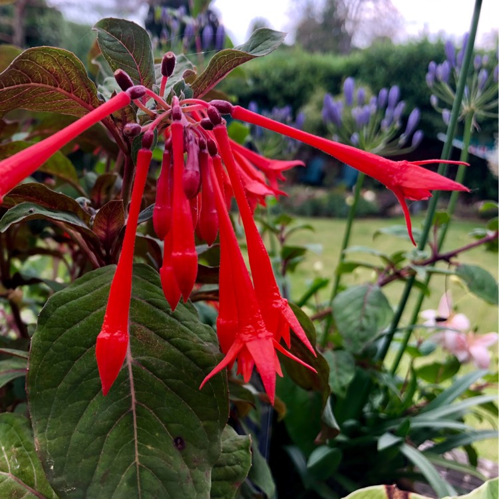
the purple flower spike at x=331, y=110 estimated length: 0.041 m.
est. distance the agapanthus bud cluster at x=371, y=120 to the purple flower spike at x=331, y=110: 0.051 m.
